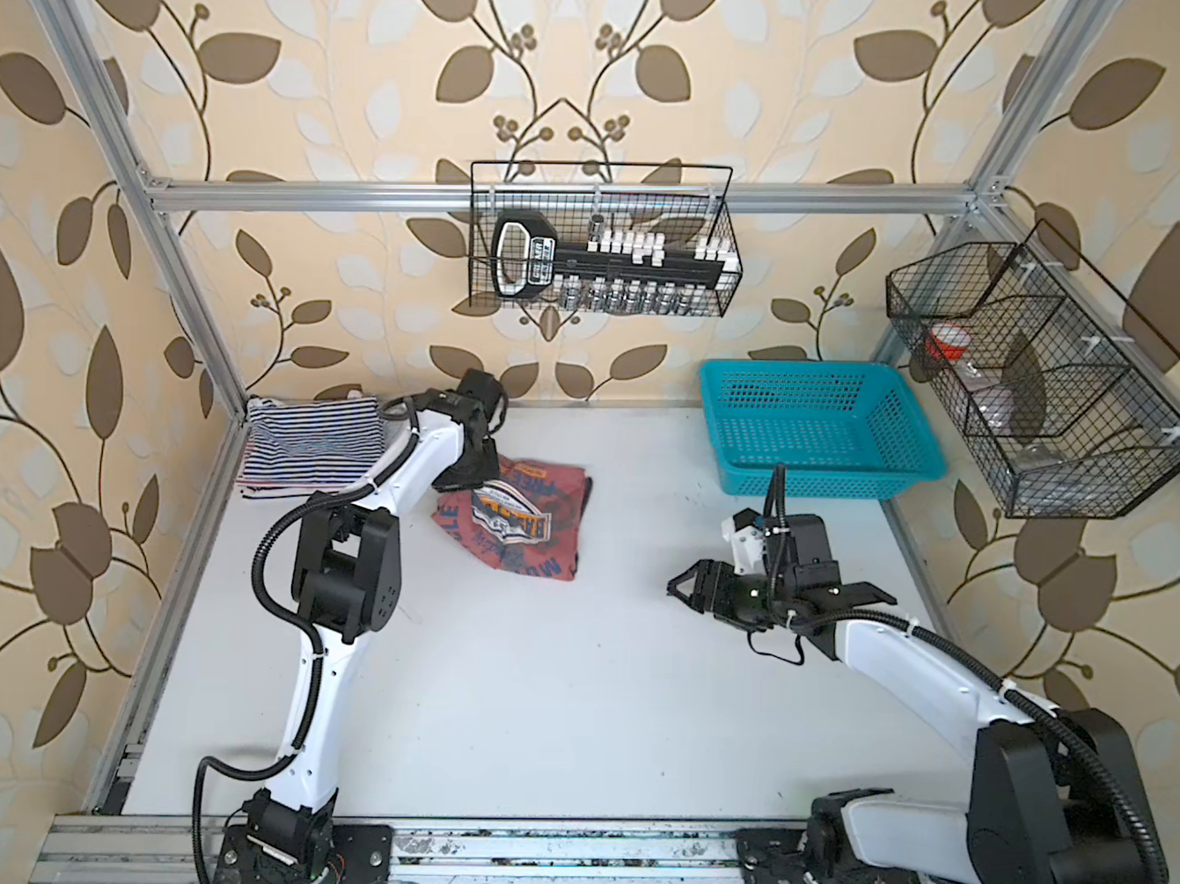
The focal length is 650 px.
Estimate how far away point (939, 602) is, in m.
1.02
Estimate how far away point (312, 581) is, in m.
0.63
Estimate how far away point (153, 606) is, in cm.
101.2
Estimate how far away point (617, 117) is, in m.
0.86
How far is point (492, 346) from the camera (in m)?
1.16
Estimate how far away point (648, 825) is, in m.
0.78
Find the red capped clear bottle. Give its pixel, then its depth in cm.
(985, 396), 71.6 cm
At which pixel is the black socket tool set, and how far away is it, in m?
(600, 270), 0.860 m
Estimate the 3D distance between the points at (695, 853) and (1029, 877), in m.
0.41
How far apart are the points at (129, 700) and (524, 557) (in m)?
0.60
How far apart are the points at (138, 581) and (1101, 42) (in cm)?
143.2
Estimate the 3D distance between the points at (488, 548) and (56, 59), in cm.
82.6
